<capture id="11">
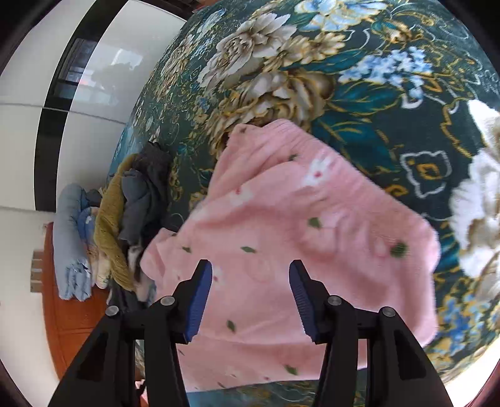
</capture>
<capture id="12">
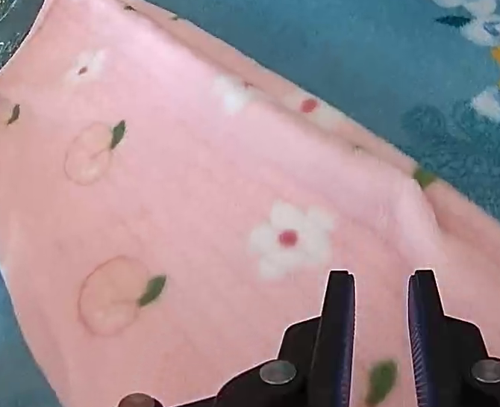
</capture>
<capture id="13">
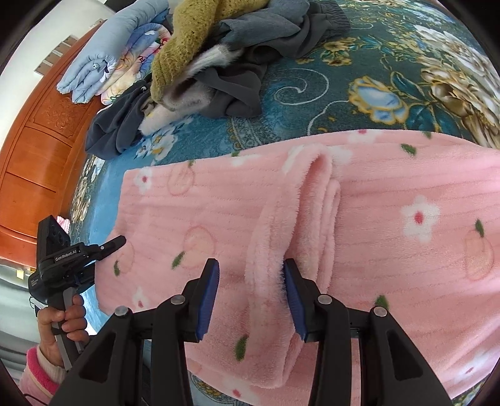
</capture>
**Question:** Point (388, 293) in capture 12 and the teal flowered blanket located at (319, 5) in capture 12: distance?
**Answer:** about 16.8 cm

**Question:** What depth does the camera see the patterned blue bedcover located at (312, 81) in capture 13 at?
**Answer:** about 19.7 cm

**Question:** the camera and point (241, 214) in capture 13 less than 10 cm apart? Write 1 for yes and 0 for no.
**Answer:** 0

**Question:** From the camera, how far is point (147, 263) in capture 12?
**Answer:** about 22.2 cm

